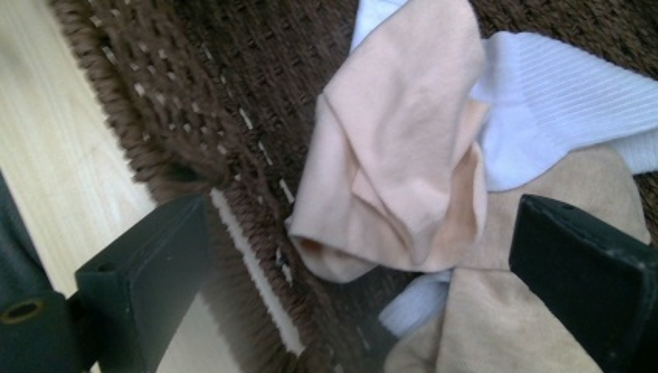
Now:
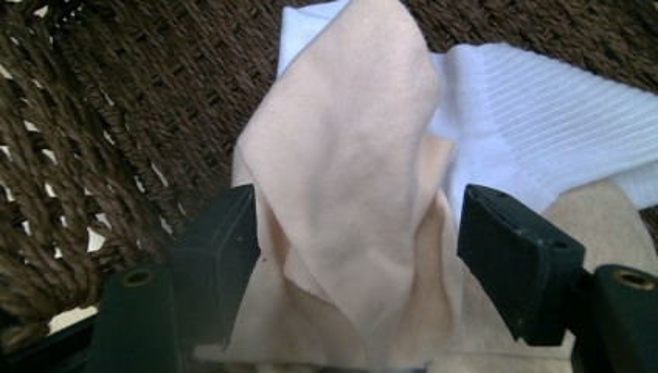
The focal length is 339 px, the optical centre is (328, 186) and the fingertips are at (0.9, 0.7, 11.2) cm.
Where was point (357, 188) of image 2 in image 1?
[414, 129]
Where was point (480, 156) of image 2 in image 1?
[509, 120]
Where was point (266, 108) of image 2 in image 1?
[349, 65]
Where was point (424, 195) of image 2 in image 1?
[463, 141]
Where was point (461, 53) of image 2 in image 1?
[502, 38]
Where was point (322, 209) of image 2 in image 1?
[387, 142]
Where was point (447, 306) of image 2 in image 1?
[473, 227]
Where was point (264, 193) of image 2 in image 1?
[344, 127]
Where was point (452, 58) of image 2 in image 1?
[494, 42]
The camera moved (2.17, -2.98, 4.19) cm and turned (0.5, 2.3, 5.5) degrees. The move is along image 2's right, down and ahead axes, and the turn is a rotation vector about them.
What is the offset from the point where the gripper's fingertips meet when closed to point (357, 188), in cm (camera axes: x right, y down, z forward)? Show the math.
In image 1: (414, 129)
Lens distortion: small
With the camera's turn undone = (414, 129) rotated by (-0.5, -2.3, -5.5) degrees = (394, 125)
Shift in y = 125 - 188 = -63 px
Pixels from centre = 125 - 186 = -61 px
Depth = (focal length * move down - pixels from centre * move ahead) / shift = (339 * (-2.98) - (-61) * 4.19) / (-63) = (-1010.22 - (-255.59)) / (-63) = -754.63 / (-63) = 12.0 cm
Right of the camera = (x - centre x) * depth / focal length = (357 - 328) * 12.0 / 339 = 1.0 cm
Down from the camera = (y - centre y) * depth / focal length = (188 - 186) * 12.0 / 339 = 0.1 cm
From the fingertips = (right, down, depth) - fingertips = (1.0, 0.1, 12.0) - (0.9, 0.7, 11.2) = (0.1, -0.6, 0.8) cm
If I closed now, would that point be between the fingertips? maybe
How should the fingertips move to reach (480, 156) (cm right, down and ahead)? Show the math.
In image 1: (509, 120)
Lens distortion: small
With the camera's turn undone = (509, 120) rotated by (-0.5, -2.3, -5.5) degrees = (485, 108)
Shift in y = 108 - 156 = -48 px
Pixels from centre = 108 - 186 = -78 px
Depth = (focal length * move down - pixels from centre * move ahead) / shift = (339 * (-2.98) - (-78) * 4.19) / (-48) = (-1010.22 - (-326.82)) / (-48) = -683.4 / (-48) = 14.2 cm
Right of the camera = (x - centre x) * depth / focal length = (480 - 328) * 14.2 / 339 = 6.4 cm
Down from the camera = (y - centre y) * depth / focal length = (156 - 186) * 14.2 / 339 = -1.3 cm
From the fingertips = (right, down, depth) - fingertips = (6.4, -1.3, 14.2) - (0.9, 0.7, 11.2) = (5.5, -2.0, 3.0) cm
If I closed now, would that point be between the fingertips? no
